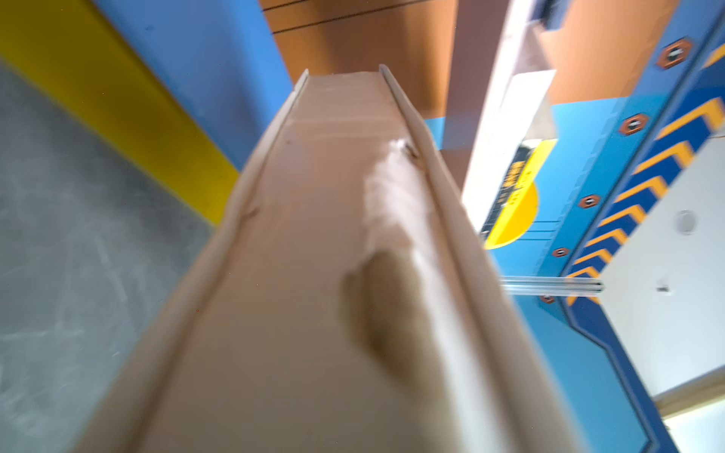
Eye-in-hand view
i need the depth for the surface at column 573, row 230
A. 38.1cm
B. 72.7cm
B
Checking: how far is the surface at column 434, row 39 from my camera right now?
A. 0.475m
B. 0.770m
A
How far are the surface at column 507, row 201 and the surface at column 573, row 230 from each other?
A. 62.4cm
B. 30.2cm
A
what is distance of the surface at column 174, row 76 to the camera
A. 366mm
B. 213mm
B
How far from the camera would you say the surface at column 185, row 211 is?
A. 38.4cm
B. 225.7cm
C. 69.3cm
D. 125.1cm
A
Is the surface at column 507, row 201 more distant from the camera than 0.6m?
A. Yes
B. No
B
